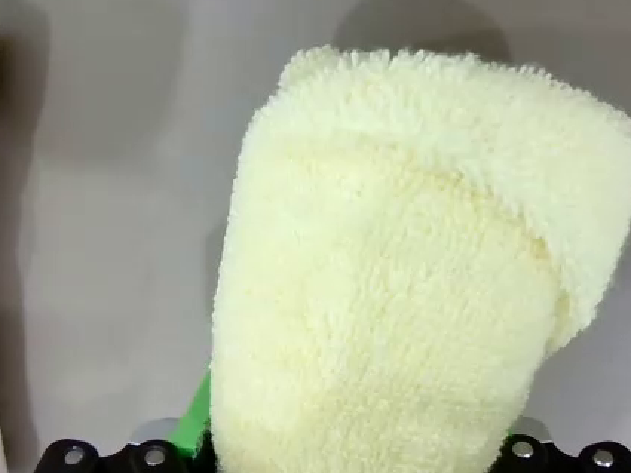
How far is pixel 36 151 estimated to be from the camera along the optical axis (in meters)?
0.158

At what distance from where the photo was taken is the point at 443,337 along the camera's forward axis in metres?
0.078

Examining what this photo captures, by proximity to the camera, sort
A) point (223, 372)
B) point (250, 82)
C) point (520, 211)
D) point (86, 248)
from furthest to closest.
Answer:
point (86, 248) > point (250, 82) > point (223, 372) > point (520, 211)

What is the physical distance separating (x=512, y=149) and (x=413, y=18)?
2.58 inches

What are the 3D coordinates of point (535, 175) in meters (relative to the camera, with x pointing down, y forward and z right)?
(-0.009, 0.072, 0.031)

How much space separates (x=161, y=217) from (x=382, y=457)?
101mm

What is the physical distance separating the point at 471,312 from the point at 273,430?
4.0cm

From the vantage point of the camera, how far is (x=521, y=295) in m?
0.077

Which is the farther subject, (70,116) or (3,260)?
(3,260)

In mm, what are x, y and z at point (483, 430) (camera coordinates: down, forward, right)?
(33, 84, 28)

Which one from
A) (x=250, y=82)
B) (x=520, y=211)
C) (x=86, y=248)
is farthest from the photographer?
(x=86, y=248)

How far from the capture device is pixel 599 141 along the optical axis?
0.241 feet

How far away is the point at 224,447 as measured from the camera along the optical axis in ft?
0.327

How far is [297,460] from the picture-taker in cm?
8.9

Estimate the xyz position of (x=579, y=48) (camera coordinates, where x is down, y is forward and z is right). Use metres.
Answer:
(-0.047, 0.116, 0.065)

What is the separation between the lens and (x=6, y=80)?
15.2cm

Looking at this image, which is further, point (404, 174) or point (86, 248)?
point (86, 248)

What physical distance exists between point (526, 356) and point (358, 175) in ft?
0.133

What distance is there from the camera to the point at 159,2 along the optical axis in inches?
5.25

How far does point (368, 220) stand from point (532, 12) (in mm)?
79

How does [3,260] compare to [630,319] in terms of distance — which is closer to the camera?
[630,319]

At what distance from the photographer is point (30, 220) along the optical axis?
168 millimetres
